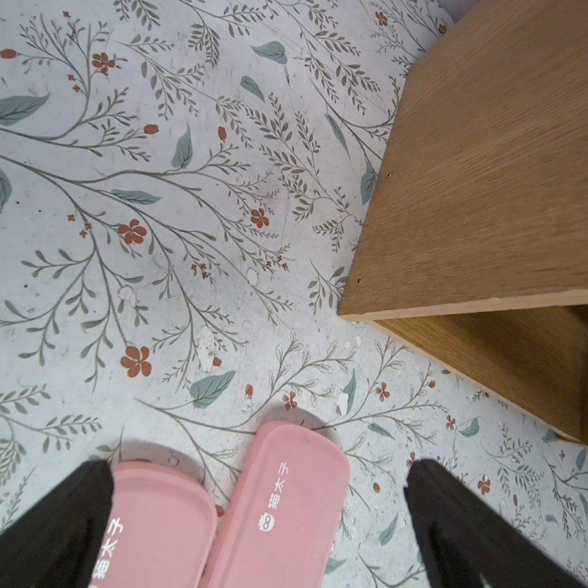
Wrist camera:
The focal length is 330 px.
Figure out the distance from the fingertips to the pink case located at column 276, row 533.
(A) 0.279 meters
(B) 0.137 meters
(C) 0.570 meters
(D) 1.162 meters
(B) 0.137 meters
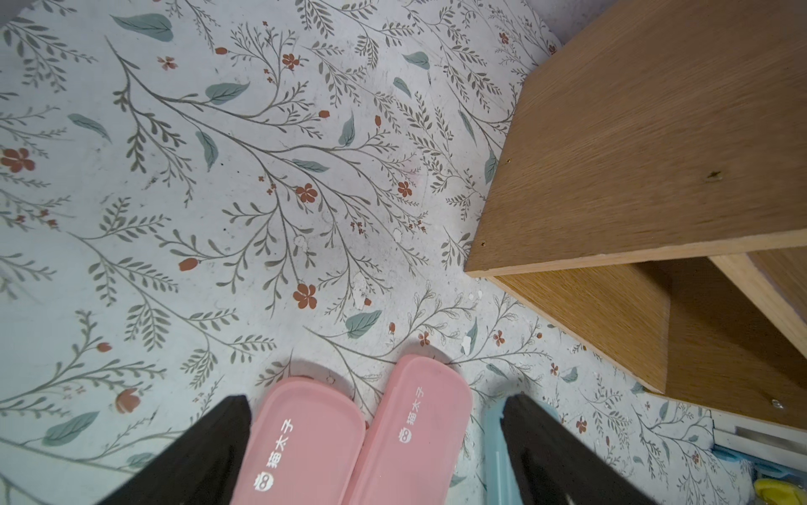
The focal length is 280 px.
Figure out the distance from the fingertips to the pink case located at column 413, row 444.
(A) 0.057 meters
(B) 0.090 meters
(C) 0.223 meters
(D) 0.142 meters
(D) 0.142 meters
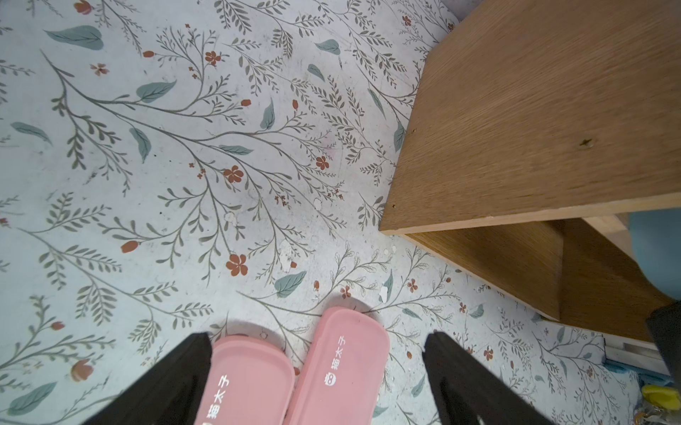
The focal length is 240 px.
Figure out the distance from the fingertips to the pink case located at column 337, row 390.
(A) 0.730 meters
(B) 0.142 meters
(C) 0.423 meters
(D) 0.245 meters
(B) 0.142 meters
